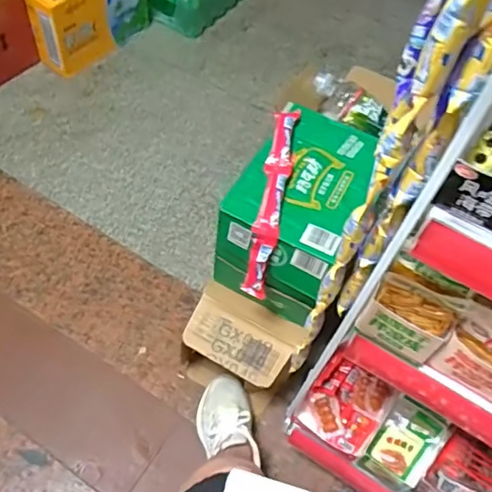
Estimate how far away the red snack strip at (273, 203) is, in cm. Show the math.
Endpoints: (290, 110), (251, 297)
Physical size ≈ 29.2 cm
Size in pixels = √((290 − 251)² + (297 − 110)²) = 191 px
Focal length ≈ 520 px
Depth = focal length × physical size ÷ size in pixels = 520 × 29.2 ÷ 191 = 79.5 cm
